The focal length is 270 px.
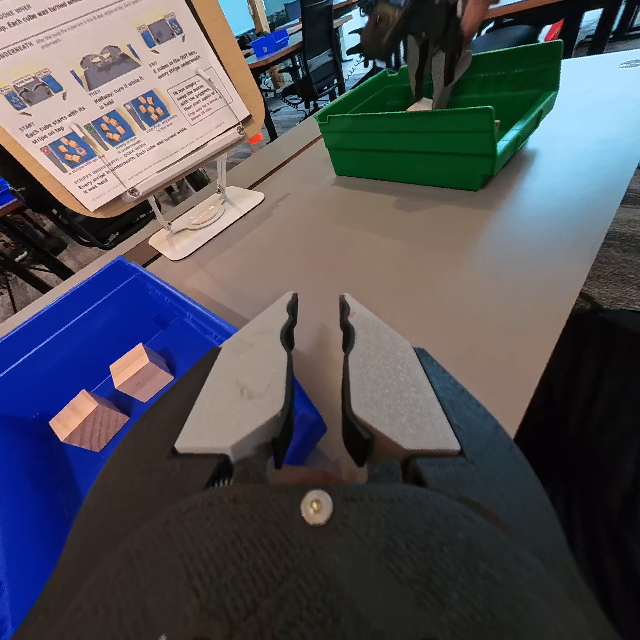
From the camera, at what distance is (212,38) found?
39.1cm

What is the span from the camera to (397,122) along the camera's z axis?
1.195ft

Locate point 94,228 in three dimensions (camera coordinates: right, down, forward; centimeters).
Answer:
(-135.9, -55.2, 161.5)

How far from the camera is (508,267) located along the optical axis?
10.96 inches

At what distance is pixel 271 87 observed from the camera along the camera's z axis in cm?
476.8

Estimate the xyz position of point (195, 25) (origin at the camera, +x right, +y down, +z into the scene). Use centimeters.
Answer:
(-17.4, -41.3, 37.6)

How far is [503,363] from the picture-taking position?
0.724ft

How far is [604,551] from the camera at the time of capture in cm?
24.2

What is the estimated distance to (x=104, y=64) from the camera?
1.096 feet

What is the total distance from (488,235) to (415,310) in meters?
0.139

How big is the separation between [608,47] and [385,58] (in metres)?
3.735

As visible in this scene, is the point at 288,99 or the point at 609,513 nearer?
the point at 609,513

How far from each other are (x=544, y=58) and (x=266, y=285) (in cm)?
49.7

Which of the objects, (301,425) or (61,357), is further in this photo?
(61,357)

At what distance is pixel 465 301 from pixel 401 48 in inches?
169.91

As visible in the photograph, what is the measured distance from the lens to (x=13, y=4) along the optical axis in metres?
0.286

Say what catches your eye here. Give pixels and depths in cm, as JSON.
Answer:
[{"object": "white stand", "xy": [204, 221], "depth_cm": 52.8}, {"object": "blue bin", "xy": [86, 311], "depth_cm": 29.9}, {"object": "grey table", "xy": [415, 259], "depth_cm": 32.2}, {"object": "green bin", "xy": [408, 152], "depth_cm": 38.8}, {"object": "instruction board", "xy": [121, 86], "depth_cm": 34.7}]

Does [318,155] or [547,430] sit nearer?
[547,430]
